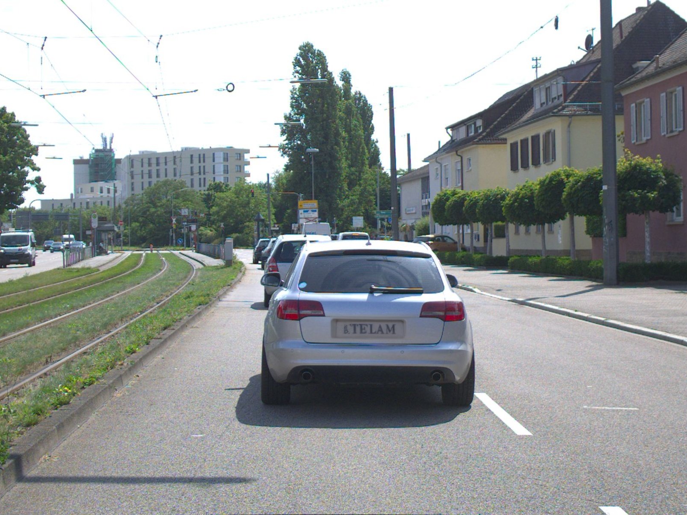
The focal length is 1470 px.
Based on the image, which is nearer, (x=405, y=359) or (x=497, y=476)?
(x=497, y=476)

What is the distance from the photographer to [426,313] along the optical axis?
38.5ft

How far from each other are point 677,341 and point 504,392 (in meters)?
7.50

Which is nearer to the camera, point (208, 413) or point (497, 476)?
point (497, 476)

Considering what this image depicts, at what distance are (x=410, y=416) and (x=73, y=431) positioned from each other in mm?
2973

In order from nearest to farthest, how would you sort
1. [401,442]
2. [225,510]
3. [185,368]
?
1. [225,510]
2. [401,442]
3. [185,368]

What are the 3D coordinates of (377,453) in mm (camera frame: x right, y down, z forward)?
(236, 1348, 10198)

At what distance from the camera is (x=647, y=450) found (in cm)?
1054

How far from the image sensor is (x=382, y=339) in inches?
460

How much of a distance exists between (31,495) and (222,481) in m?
1.20

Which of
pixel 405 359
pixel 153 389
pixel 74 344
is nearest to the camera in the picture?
pixel 405 359

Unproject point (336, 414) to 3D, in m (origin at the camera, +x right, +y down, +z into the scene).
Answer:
(-0.06, 1.30, 12.29)

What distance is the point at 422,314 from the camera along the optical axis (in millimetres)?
11703

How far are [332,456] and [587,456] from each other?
70.3 inches

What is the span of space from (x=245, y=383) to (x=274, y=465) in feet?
17.1

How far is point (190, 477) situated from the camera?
928 cm

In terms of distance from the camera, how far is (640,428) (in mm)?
11631

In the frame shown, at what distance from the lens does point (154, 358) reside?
16694mm

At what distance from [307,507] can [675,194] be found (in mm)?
35827

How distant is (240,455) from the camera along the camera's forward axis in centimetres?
1007

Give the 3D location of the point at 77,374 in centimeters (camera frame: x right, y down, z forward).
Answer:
(-273, 119, 1509)

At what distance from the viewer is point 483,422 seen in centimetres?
1202

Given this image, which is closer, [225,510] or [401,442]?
[225,510]
